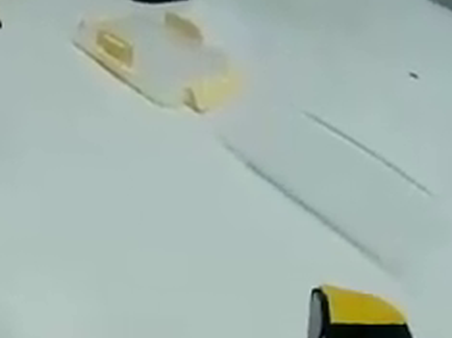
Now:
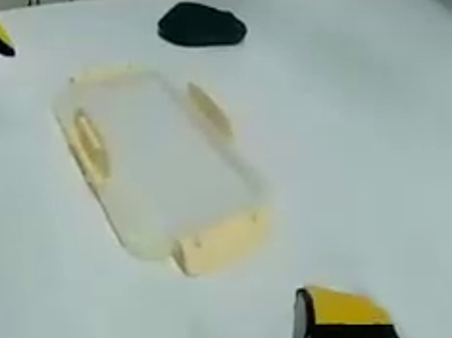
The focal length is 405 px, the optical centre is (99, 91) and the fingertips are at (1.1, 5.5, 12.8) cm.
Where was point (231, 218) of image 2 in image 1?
[219, 79]
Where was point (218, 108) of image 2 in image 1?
[191, 24]
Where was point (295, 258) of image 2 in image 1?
[270, 101]
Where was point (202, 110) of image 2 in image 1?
[179, 29]
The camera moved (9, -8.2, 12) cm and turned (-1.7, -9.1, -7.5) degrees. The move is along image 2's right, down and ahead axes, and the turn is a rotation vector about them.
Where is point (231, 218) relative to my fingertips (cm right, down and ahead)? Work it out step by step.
Same point in image 1: (219, 79)
Lens distortion: too large to triangulate
Estimated depth ≈ 23.7 cm
Right of the camera ≈ 8.4 cm
Down from the camera ≈ 8.0 cm
Offset = (right, down, depth) − fingertips = (8.4, 8.0, 23.7) − (1.1, 5.5, 12.8) = (7.3, 2.5, 10.9) cm
Is that point where the fingertips would close? no
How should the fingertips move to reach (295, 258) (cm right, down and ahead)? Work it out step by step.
Same point in image 1: (270, 101)
Lens distortion: too large to triangulate
Estimated depth ≈ 21.5 cm
Right of the camera ≈ 12.2 cm
Down from the camera ≈ 10.4 cm
Offset = (right, down, depth) − fingertips = (12.2, 10.4, 21.5) − (1.1, 5.5, 12.8) = (11.1, 4.9, 8.7) cm
Is that point where the fingertips would close? no
